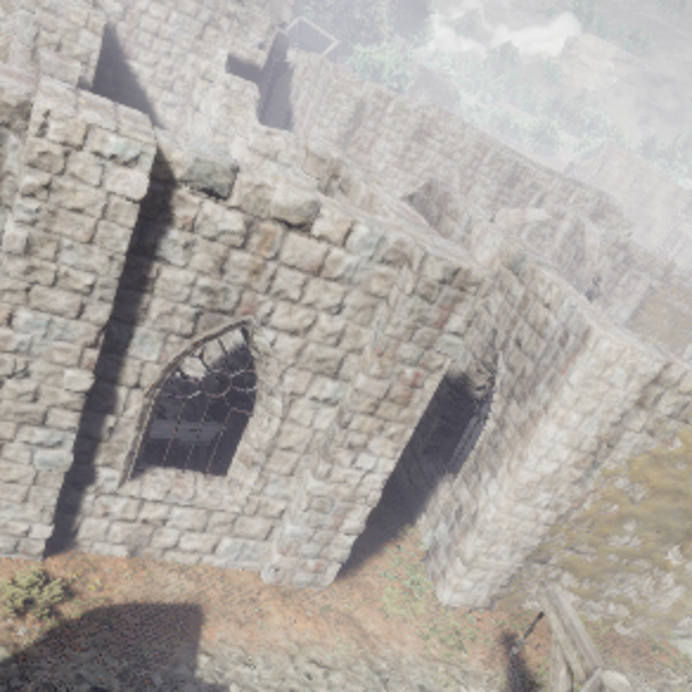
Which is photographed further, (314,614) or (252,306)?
(314,614)

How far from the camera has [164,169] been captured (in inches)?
387

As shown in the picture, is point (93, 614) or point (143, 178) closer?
point (143, 178)

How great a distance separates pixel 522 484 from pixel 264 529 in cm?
474

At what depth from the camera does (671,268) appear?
35.6 metres

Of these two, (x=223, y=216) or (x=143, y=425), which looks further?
(x=143, y=425)

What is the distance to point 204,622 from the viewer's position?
452 inches

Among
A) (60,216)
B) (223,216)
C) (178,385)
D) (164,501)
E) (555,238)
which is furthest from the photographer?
(555,238)

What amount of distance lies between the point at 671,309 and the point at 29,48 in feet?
95.9

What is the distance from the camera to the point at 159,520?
12117 millimetres

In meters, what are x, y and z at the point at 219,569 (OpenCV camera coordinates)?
(-2.22, 3.96, 12.87)

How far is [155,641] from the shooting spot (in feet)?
35.2

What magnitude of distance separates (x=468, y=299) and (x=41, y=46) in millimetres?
11670

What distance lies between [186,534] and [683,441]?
30.6 feet

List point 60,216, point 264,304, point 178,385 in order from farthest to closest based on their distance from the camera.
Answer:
point 178,385 > point 264,304 > point 60,216

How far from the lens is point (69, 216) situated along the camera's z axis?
30.8 ft

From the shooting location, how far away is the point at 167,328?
10714 millimetres

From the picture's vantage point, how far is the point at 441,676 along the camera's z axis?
12369 mm

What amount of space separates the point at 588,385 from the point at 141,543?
26.1 ft

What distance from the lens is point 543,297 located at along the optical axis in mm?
15232

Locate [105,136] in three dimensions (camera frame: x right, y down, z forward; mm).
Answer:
(-2649, -2207, 9139)

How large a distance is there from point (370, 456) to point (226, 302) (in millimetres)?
3463

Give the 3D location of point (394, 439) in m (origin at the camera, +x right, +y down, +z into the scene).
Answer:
(0.80, 1.58, 12.27)
